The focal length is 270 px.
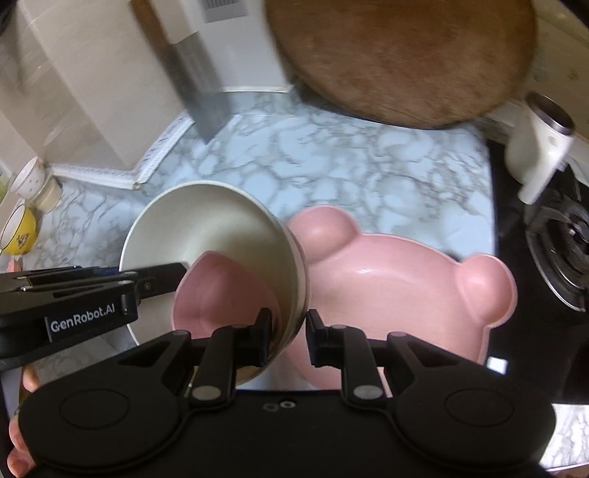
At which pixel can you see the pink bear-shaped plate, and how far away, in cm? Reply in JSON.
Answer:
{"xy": [405, 287], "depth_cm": 25.6}

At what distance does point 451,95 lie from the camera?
31.2 centimetres

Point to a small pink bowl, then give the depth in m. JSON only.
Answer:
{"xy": [217, 294], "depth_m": 0.174}

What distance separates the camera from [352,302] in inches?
10.43

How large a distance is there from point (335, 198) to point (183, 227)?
24.4cm

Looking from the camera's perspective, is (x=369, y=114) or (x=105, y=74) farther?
(x=369, y=114)

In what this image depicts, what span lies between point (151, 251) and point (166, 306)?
0.038 meters

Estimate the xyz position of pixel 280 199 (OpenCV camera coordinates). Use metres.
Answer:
(-0.010, -0.070, 0.373)

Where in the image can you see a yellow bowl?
(18, 235)

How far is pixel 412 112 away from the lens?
37.0cm

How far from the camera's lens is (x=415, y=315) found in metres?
0.246

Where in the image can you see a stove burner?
(563, 235)

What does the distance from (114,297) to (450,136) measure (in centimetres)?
50.6

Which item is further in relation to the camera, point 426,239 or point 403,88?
point 403,88

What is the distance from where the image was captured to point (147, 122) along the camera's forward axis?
350 mm

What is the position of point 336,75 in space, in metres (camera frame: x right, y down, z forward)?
(0.074, -0.268, 0.353)

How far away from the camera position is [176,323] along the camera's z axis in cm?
15.9

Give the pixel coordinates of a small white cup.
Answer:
(31,180)

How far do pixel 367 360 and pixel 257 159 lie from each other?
397 mm

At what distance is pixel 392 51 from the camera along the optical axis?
0.285 m

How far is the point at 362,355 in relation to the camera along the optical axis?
0.252 ft

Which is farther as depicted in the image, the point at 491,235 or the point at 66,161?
the point at 66,161
